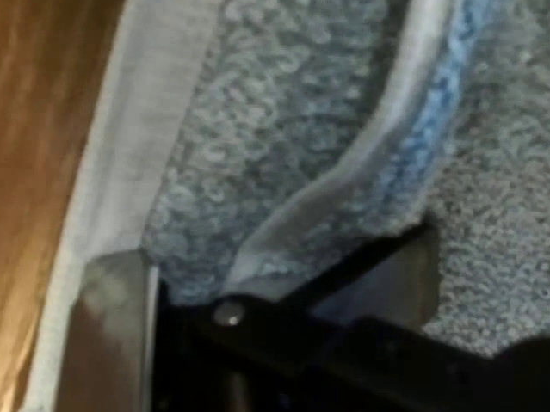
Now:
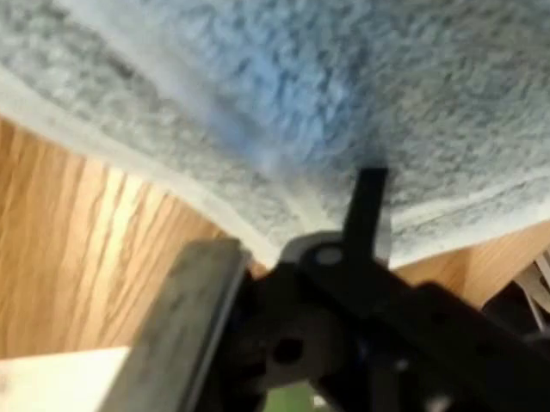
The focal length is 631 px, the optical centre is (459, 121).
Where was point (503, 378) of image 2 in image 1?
on the gripper
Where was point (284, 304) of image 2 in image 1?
on the gripper
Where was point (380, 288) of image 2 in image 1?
on the gripper
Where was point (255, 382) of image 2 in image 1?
on the gripper
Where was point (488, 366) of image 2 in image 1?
on the gripper
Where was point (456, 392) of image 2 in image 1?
on the gripper
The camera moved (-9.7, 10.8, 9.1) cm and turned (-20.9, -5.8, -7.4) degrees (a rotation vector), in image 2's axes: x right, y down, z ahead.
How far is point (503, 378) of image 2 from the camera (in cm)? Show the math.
Match in image 1: it moves with the camera, so can't triangulate
Depth by eye ≈ 7.7 cm
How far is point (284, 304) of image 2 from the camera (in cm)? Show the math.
Match in image 1: it moves with the camera, so can't triangulate
Depth by eye ≈ 10.3 cm
